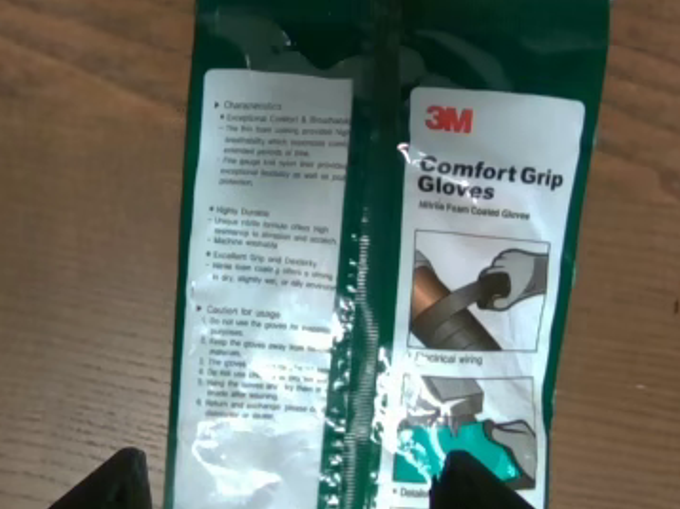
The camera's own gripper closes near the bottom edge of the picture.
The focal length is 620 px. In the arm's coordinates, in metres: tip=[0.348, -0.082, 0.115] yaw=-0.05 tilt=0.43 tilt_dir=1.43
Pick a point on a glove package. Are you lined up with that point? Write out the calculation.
Glove package: at (399, 75)
Spot straight below the gripper: (270, 358)
Gap right in the image ~ 0.041 m
Gap up in the image ~ 0.093 m
Image right, in the arm's axes = (cos(yaw), sin(yaw)) = (cos(-0.05), sin(-0.05)) = (0.999, -0.050)
Image up, in the arm's axes = (-sin(yaw), cos(yaw)) = (0.050, 0.999)
Move = gap right * image right + gap up * image up = 0.041 * (0.999, -0.050) + 0.093 * (0.050, 0.999) = (0.046, 0.091) m
Goal = tip + move = (0.348, -0.082) + (0.046, 0.091) = (0.394, 0.009) m
Distance to move = sqrt(0.046**2 + 0.091**2) = 0.102 m
Lined up (within 0.02 m)? 0.102 >= 0.02, so no
